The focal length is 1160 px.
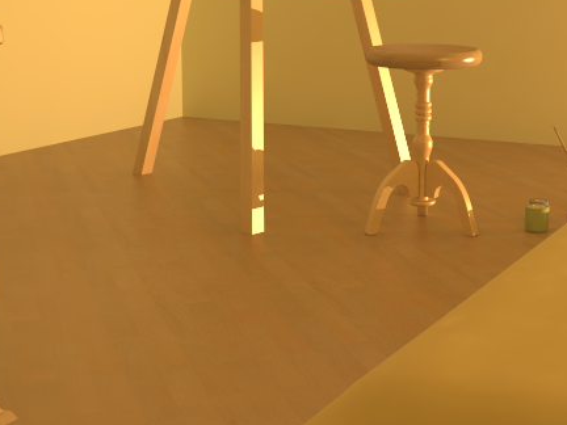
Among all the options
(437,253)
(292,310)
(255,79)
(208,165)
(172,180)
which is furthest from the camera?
(208,165)

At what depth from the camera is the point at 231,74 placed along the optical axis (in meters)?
5.74

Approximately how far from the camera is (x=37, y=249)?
133 inches

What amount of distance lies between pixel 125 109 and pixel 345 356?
3.28m

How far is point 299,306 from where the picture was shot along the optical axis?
2802 millimetres

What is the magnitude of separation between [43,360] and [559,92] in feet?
10.1

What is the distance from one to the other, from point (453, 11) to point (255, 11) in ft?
5.92

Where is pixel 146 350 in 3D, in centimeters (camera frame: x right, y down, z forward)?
(-28, 29, 253)

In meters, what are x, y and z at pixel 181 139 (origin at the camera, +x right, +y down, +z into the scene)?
(-0.44, -0.32, 5.22)

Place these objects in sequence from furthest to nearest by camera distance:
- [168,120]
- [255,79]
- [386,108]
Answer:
[168,120] > [386,108] > [255,79]

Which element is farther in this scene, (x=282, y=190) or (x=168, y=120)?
(x=168, y=120)

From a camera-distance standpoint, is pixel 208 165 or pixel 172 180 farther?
pixel 208 165

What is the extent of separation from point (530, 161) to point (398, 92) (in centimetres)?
92

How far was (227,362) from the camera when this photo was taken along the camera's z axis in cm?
244

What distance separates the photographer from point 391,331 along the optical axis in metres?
2.61

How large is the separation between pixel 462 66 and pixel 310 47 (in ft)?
7.42

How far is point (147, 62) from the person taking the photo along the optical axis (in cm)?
563

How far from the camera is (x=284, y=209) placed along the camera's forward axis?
383 centimetres

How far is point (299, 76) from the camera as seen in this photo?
5.56m

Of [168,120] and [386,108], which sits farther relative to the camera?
[168,120]

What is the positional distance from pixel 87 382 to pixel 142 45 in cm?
342

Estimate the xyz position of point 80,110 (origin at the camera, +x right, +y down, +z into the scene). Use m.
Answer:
(-0.89, -0.45, 5.25)

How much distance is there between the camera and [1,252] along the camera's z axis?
3.35 meters
